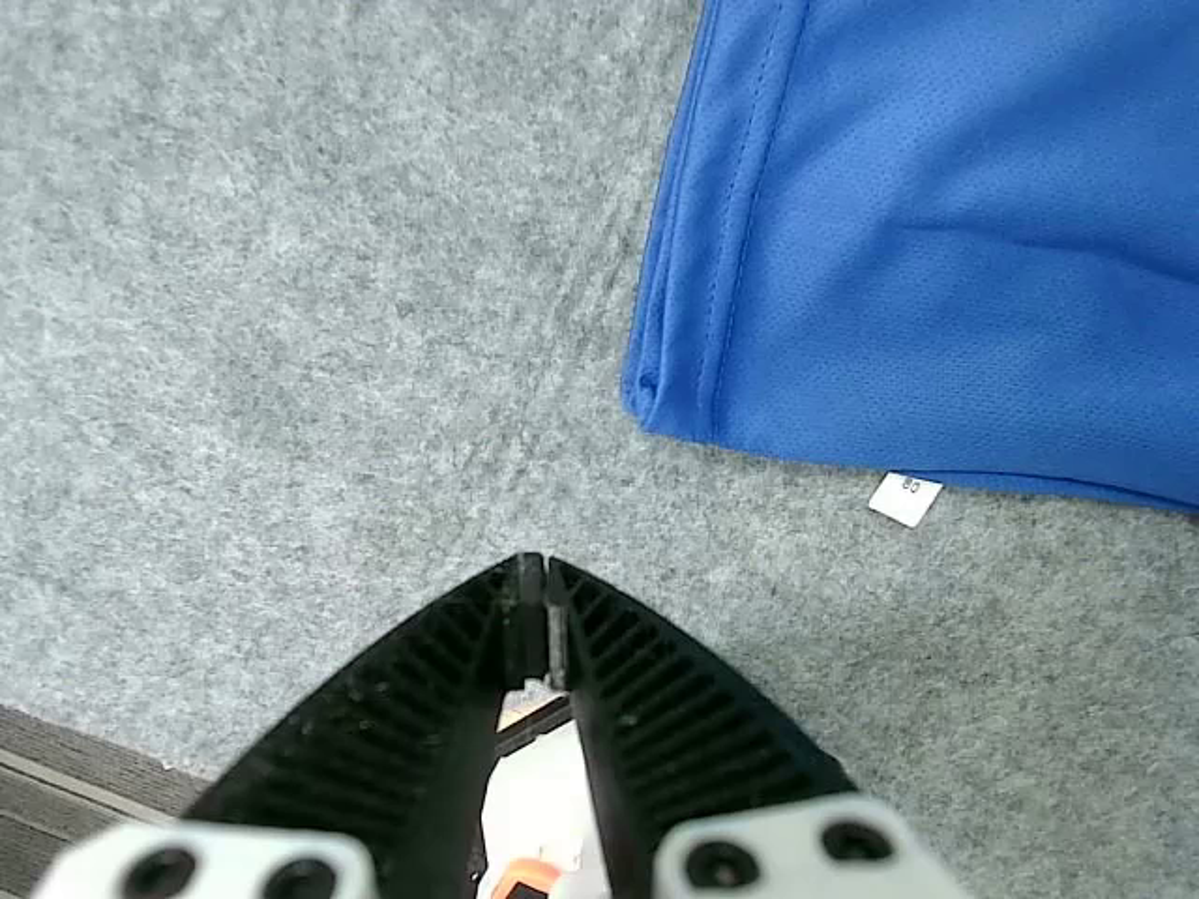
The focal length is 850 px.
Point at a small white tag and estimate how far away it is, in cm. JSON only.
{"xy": [905, 499], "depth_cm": 21.6}
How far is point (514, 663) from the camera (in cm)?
11.8
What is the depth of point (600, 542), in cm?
22.5
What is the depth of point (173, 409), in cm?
22.0
